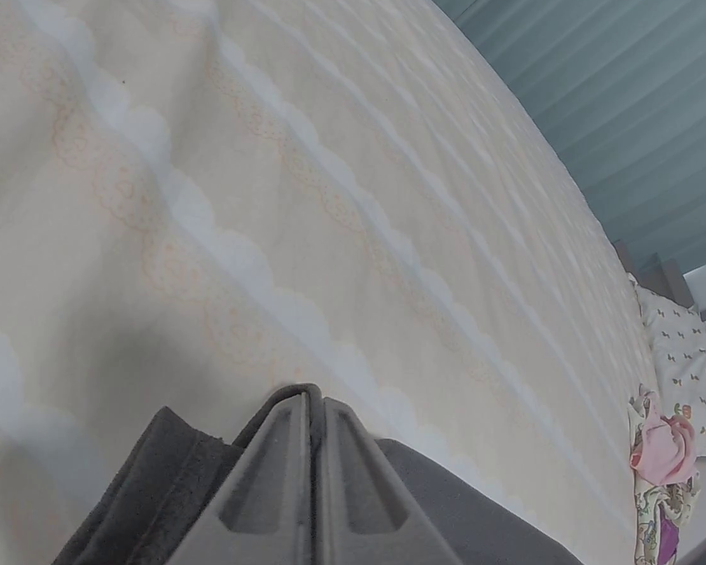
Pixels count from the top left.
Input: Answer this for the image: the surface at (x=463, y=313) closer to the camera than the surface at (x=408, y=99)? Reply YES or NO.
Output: YES
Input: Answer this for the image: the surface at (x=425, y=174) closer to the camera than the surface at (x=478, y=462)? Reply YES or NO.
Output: NO
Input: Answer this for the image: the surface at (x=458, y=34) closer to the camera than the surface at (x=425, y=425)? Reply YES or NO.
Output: NO
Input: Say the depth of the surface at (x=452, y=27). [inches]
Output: 29.1 in
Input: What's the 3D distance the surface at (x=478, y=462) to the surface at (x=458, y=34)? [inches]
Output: 38.7 in
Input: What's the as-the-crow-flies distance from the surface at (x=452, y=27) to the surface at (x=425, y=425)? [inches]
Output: 39.3 in
